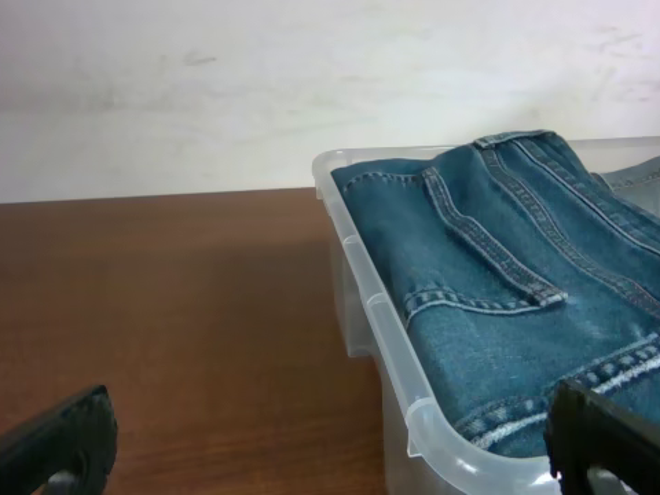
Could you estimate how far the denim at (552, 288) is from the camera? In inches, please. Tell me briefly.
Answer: 8.4 in or so.
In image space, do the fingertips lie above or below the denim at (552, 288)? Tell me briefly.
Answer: In the 2D image, the fingertips are below the denim at (552, 288).
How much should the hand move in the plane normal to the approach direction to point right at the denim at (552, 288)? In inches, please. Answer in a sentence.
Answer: Move the gripper 4.1 in to the right and 1.5 in down.
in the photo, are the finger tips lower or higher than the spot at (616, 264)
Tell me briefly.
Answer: The finger tips are lower in the photo.
